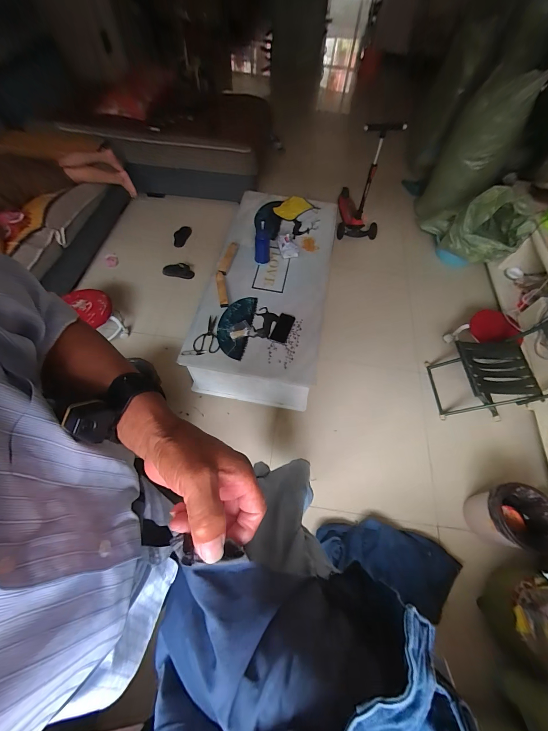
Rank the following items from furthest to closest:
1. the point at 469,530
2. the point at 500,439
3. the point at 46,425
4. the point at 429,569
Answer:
the point at 500,439
the point at 469,530
the point at 429,569
the point at 46,425

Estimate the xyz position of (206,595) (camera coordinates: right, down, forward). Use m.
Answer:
(-0.054, 0.183, 0.226)

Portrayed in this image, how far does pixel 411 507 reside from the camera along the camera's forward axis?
1.377 m

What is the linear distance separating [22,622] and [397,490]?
1.511 m

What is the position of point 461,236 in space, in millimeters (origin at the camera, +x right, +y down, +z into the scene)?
(1241, -855, 1880)

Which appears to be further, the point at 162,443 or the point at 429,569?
the point at 429,569

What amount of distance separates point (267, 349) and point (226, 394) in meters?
0.366

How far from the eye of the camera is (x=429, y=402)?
1673 millimetres

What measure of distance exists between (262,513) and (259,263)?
1.425 meters

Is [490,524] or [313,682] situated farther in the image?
[490,524]

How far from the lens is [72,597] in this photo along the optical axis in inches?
9.18

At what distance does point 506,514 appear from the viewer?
125.5 centimetres

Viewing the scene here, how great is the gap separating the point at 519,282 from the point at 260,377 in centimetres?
204.3

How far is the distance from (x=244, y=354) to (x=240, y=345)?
0.053 metres

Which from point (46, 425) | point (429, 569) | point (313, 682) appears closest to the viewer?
point (313, 682)

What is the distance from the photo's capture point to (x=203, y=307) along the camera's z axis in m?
1.353

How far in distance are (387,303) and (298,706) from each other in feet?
5.895

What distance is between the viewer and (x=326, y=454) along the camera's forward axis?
4.820 ft

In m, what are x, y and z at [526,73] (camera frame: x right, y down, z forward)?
(1.371, -1.581, 1.538)

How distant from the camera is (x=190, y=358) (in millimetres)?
1234

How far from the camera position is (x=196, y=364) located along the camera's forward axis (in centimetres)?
122.5

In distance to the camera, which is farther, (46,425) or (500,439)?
(500,439)

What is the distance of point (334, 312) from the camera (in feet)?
5.260
